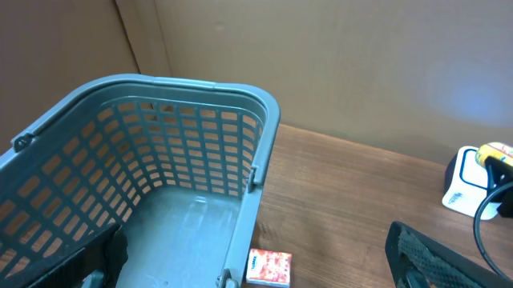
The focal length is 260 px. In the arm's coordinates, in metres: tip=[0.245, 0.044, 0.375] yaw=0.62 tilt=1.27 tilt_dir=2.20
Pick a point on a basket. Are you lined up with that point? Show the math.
Basket: at (141, 157)
Spot straight below the gripper: below the image
Offset right in the image ≈ -0.221 m
Offset up in the image ≈ 0.291 m
Image right, in the arm's axes = (cos(yaw), sin(yaw)) = (cos(0.62), sin(0.62)) = (0.814, 0.581)
Image up, in the arm's axes = (-sin(yaw), cos(yaw)) = (-0.581, 0.814)
Move = offset right * image right + offset up * image up = -0.221 * (0.814, 0.581) + 0.291 * (-0.581, 0.814) = (-0.349, 0.108) m
Target = tip + move = (0.245, 0.044) + (-0.349, 0.108) = (-0.104, 0.152) m
Length of the move = sqrt((-0.349)^2 + 0.108^2) = 0.365 m
Lined up (within 0.02 m)? 0.365 >= 0.02, so no
